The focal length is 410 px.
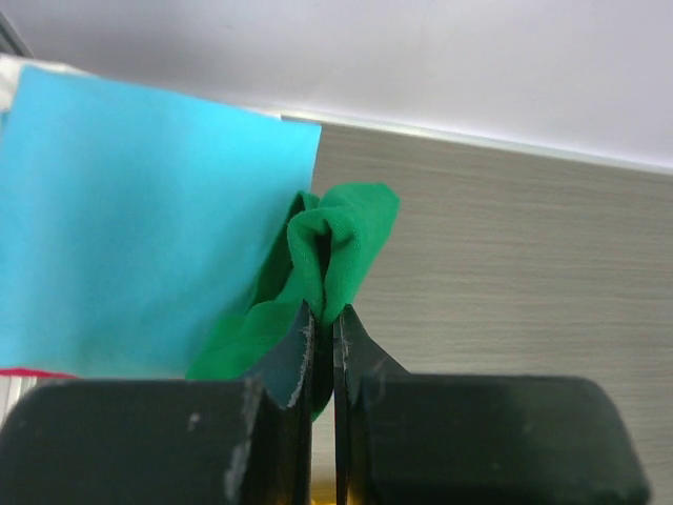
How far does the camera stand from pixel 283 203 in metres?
0.33

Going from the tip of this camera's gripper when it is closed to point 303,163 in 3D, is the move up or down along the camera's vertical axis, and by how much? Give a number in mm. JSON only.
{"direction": "up", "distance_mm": 92}

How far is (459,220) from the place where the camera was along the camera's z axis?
1.761 ft

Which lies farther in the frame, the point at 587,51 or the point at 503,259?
the point at 503,259

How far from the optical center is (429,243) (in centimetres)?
52.0

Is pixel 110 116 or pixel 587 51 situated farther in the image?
pixel 587 51

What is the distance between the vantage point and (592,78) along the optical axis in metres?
0.44

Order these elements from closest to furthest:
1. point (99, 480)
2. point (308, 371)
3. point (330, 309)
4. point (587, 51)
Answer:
1. point (99, 480)
2. point (308, 371)
3. point (330, 309)
4. point (587, 51)

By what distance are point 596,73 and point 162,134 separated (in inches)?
17.32

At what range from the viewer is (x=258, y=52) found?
16.18 inches

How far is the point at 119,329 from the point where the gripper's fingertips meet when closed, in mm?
208

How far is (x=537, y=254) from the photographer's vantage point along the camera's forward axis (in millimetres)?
558

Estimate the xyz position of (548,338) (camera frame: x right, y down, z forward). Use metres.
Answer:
(0.277, 0.110, 0.539)

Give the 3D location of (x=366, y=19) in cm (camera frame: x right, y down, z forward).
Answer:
(2.6, -21.0, 36.6)

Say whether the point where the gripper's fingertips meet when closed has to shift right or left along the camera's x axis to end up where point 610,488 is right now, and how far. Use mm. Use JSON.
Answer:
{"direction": "right", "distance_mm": 23}

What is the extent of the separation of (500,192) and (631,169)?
0.813 feet

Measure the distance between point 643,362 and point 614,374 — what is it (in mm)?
53

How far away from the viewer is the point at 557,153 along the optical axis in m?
0.60

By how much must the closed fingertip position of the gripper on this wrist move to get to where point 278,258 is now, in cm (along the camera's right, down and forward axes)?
(-4.0, -1.6, 15.3)

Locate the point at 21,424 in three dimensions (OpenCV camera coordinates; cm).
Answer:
(-2.5, 1.3, 3.2)

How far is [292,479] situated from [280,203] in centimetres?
27.9

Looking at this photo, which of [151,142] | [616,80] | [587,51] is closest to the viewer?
[151,142]

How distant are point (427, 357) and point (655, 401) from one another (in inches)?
13.80

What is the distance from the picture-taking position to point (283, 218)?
0.33 meters

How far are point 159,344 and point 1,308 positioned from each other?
10.6 centimetres

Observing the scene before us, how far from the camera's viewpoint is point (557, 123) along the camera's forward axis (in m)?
0.54

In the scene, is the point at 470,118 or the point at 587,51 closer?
the point at 587,51
